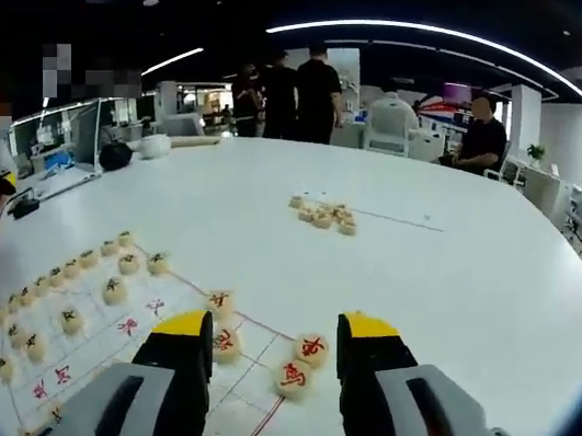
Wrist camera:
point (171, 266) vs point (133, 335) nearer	Point (133, 335)
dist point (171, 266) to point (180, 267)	11 mm
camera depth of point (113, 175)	568 mm
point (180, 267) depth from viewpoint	235 mm
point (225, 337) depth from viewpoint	151 mm
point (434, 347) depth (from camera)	146 mm
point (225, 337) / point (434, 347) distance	171 mm
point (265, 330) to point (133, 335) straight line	116 mm
